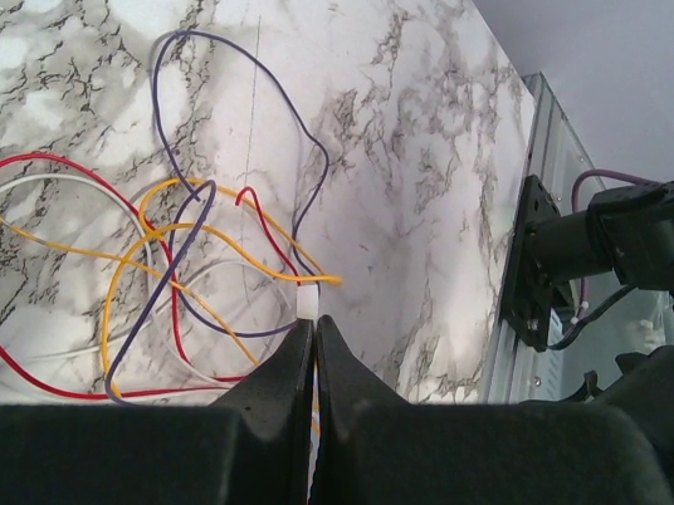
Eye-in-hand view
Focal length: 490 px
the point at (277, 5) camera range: 326 mm.
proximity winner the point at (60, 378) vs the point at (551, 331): The point at (60, 378).
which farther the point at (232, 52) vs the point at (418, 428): The point at (232, 52).
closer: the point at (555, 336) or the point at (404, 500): The point at (404, 500).
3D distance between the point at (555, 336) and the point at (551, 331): 13 mm.
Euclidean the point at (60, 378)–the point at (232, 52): 200 mm.
